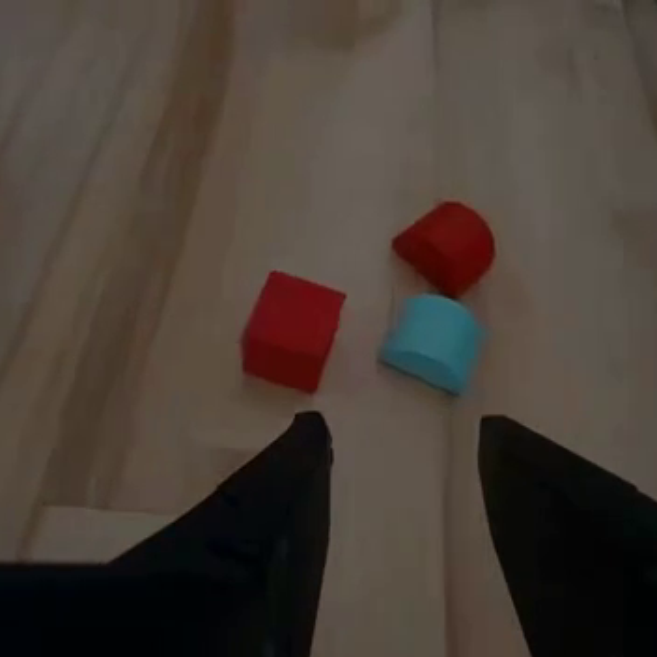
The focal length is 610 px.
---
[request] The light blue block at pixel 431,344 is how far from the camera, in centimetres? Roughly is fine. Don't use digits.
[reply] Twenty-three centimetres.
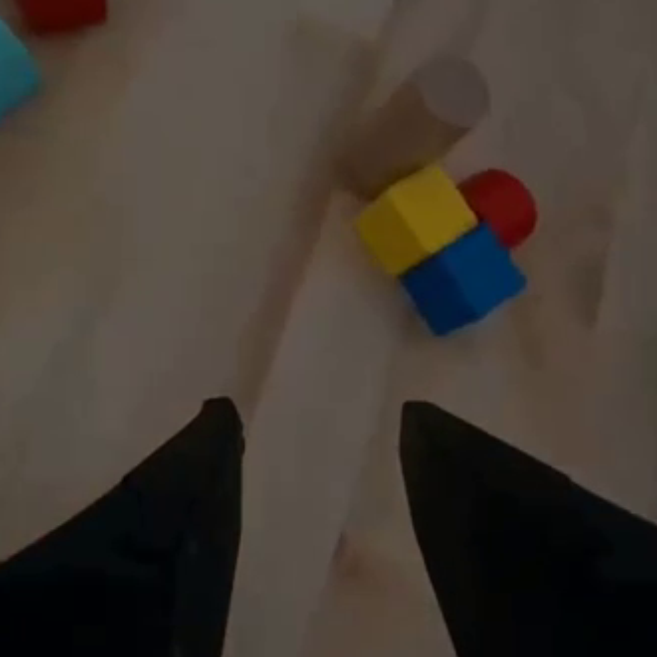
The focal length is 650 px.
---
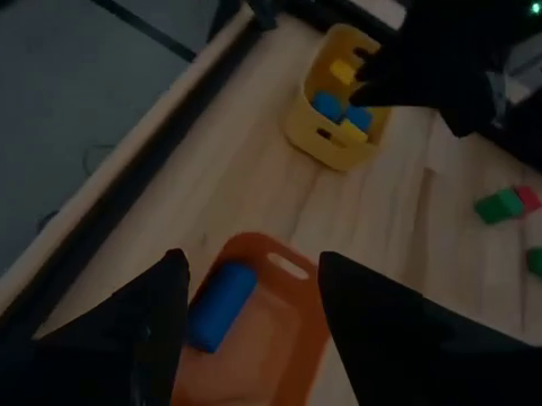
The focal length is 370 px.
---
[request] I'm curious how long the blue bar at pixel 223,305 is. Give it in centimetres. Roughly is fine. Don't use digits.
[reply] Seven centimetres.
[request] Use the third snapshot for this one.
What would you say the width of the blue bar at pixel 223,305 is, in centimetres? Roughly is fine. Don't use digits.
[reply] Three centimetres.
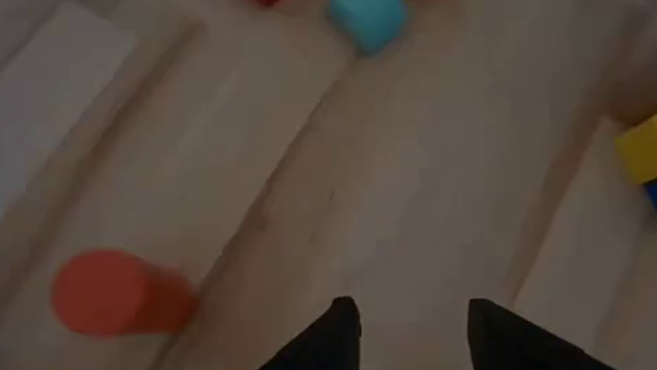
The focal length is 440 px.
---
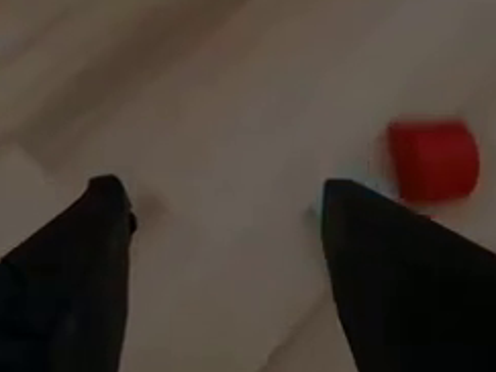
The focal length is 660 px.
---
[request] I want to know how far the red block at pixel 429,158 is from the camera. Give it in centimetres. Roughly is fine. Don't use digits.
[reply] Twenty-nine centimetres.
